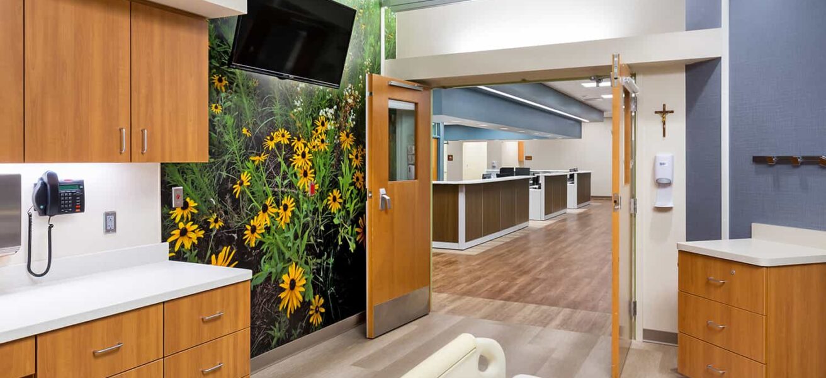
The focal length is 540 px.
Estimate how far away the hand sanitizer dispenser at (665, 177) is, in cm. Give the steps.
Endpoints: (663, 153), (663, 208)
Actual size ~ 39.5 cm
Size in pixels = 208 - 153 = 55 px
Depth = focal length * actual size / size in pixels = 540 * 39.5 / 55 = 387.8 cm
